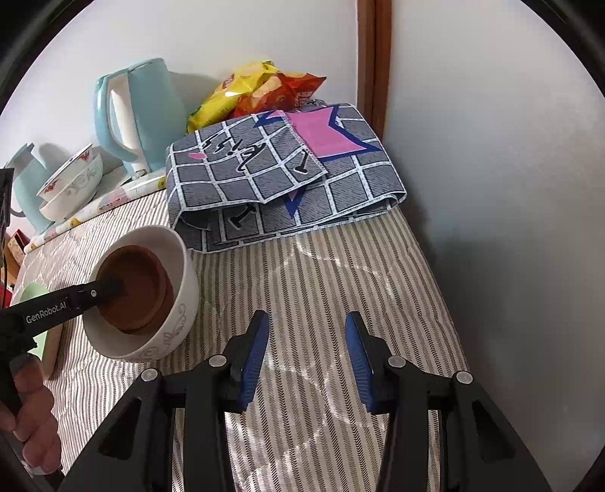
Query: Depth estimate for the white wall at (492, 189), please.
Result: 0.210 metres
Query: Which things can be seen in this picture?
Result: There are light blue jugs, white bowls, a brown bowl, a folded patterned cloth, shiny yellow and red packets, a striped tablecloth, a hand, a black device and black gripper fingers.
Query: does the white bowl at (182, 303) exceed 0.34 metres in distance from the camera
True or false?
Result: False
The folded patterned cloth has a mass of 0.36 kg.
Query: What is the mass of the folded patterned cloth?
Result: 0.36 kg
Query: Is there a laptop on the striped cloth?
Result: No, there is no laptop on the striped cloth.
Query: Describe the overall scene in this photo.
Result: A tabletop covered with a striped cloth stands against a pale wall, with kitchenware and a folded patterned cloth on it. Two black gripper fingers reach in from the bottom, and a hand is visible at the left holding a black device.
